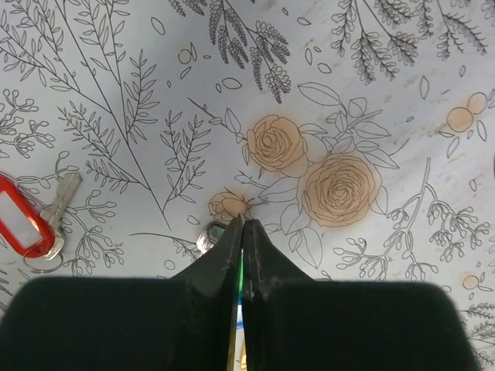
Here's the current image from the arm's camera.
Looking through the camera, the red oval key tag is about 15.6 cm away.
To center on the red oval key tag, the arm must translate left.
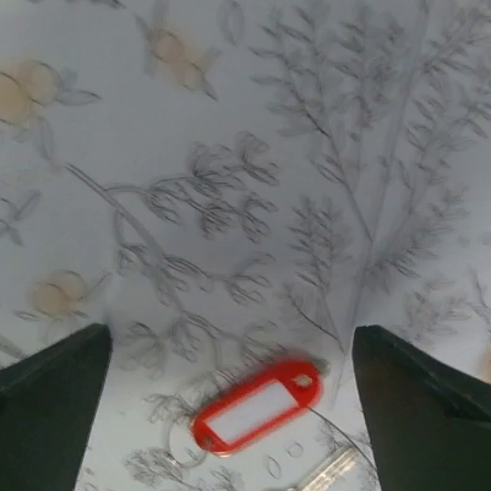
Looking through the camera, the red oval key tag is about 16.4 cm away.
To center on the red oval key tag, the arm must translate right.
